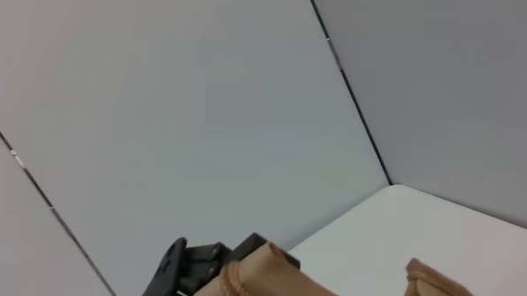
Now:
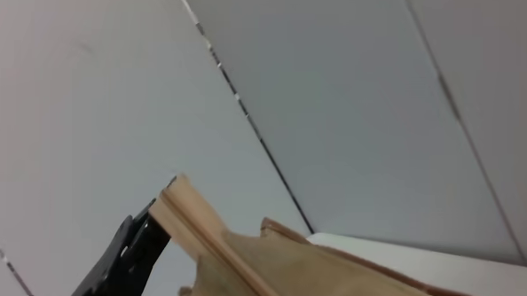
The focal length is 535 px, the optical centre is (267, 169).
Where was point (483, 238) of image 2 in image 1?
out of view
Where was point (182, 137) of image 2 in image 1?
[246, 61]
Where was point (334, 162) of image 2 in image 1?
[437, 112]
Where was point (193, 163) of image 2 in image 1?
[258, 93]
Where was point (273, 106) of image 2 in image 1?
[364, 31]
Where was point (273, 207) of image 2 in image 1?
[347, 150]
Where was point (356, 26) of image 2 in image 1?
out of view
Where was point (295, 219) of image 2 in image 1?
[374, 165]
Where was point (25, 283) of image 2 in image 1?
[62, 219]
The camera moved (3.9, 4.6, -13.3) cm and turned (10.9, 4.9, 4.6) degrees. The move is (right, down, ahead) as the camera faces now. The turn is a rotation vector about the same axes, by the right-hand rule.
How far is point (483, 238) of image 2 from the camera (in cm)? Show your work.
In image 1: out of view, so can't triangulate
Depth ≈ 55.6 cm
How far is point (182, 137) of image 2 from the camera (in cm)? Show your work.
In image 1: (246, 61)
Lens distortion: small
Corrected for the turn = (246, 61) rotated by (-10.9, -4.9, -4.6) degrees = (196, 168)
Shift in y = 168 - 137 = 31 px
Pixels from centre = 168 - 169 = -1 px
Depth = (focal length * move down - pixels from centre * move ahead) / shift = (535 * 4.6 - (-1) * (-13.3)) / 31 = (2461 - 13.3) / 31 = 2447.7 / 31 = 79.0 cm
